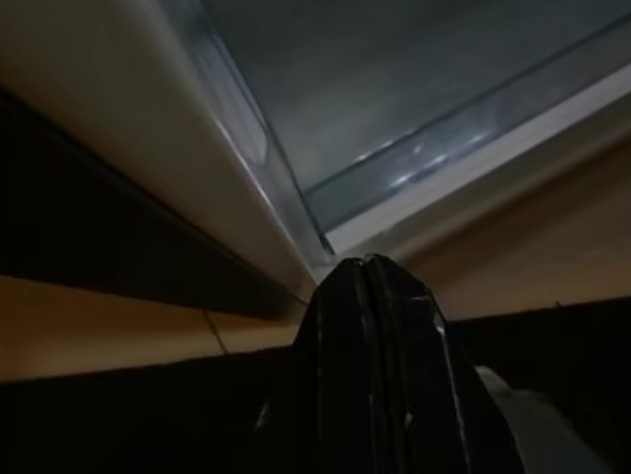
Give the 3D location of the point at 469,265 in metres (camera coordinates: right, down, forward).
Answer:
(0.131, 0.024, 0.601)

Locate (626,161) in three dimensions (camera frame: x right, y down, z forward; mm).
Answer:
(271, -66, 608)

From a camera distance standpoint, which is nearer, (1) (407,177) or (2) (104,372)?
(1) (407,177)

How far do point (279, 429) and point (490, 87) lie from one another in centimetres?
31.6

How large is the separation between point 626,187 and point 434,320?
583 millimetres

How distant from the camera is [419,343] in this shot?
0.271ft

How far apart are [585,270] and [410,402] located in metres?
0.57

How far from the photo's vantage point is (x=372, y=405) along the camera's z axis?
0.248 feet

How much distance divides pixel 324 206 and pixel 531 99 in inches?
4.68

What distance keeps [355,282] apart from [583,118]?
287 mm

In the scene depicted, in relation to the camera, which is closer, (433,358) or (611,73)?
(433,358)

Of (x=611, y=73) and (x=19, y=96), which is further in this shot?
(x=611, y=73)

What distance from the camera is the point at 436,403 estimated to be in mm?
76

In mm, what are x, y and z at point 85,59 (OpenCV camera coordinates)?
(-29, -22, 86)

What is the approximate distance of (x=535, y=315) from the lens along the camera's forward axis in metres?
0.59

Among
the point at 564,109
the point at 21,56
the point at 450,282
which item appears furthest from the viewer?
the point at 450,282

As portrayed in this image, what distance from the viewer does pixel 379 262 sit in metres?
0.10

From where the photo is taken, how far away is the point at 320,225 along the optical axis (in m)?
0.35

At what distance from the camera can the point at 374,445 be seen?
72 mm

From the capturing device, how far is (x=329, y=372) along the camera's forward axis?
0.08 meters

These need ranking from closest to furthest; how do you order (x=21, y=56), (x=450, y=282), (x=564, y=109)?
(x=21, y=56), (x=564, y=109), (x=450, y=282)

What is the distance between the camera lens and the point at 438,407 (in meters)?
0.07

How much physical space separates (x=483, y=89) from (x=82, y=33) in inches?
12.10
